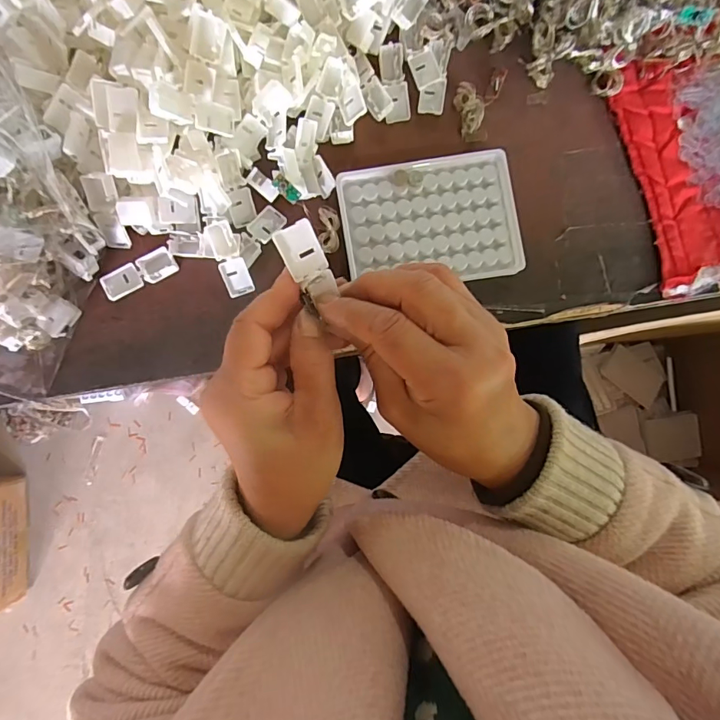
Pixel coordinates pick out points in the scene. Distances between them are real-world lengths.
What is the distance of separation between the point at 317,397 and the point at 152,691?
20.9 centimetres

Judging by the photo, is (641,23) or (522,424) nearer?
(522,424)

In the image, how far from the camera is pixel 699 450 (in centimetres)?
101.3

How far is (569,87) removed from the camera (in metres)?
0.369

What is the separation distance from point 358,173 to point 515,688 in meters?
0.320

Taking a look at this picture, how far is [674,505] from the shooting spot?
0.870ft

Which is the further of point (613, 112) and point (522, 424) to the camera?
point (613, 112)

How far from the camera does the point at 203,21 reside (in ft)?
0.949

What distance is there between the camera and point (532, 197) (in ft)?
1.202

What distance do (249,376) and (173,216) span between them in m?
0.195

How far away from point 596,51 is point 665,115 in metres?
0.075

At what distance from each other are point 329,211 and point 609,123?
0.775 feet

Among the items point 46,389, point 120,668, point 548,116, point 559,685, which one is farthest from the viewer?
point 548,116

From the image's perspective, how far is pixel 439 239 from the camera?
34.4cm

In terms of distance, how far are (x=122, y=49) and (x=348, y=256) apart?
0.656ft

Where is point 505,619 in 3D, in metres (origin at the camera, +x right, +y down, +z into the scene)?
(0.059, 0.105, 0.184)

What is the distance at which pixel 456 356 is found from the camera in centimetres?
19.8

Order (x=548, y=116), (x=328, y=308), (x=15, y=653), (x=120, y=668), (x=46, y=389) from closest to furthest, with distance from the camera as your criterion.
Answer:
(x=328, y=308), (x=120, y=668), (x=46, y=389), (x=548, y=116), (x=15, y=653)

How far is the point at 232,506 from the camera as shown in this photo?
23.6 cm

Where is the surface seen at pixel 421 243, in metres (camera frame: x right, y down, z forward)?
(0.046, -0.088, 0.343)

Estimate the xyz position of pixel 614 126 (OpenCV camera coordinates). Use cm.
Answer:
(20.2, -18.6, 37.1)

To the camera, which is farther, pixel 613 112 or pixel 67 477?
pixel 67 477

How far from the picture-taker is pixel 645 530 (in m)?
0.257
